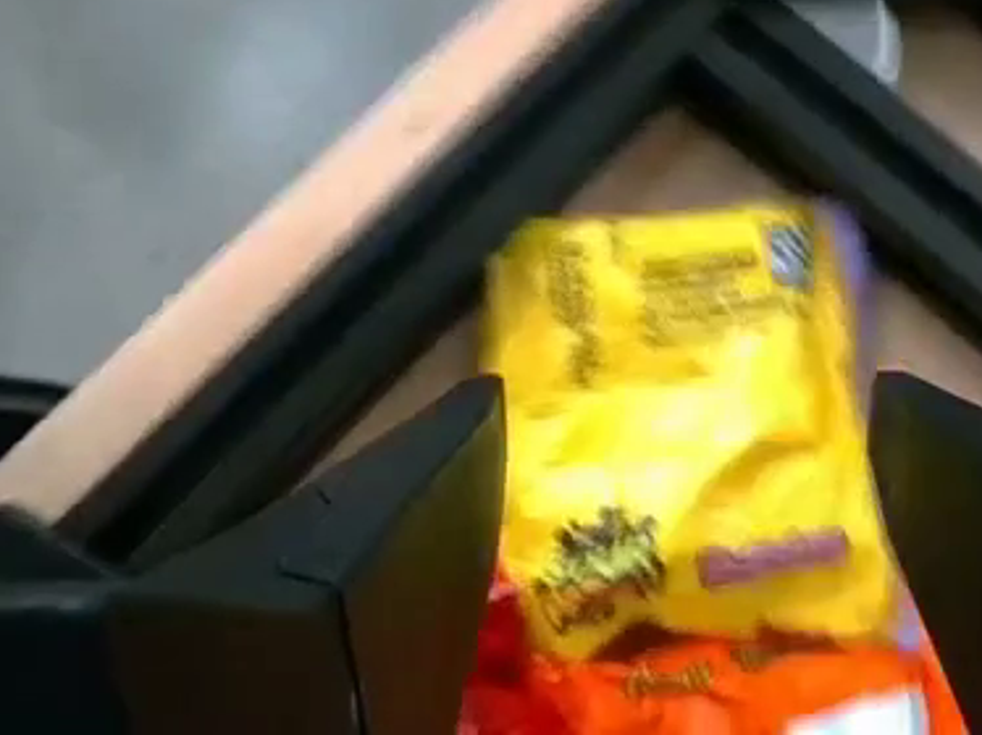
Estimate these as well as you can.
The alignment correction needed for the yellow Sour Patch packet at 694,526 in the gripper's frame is 0.1 inches right and 1.2 inches down.
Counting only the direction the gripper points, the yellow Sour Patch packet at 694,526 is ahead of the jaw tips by 0.7 inches.
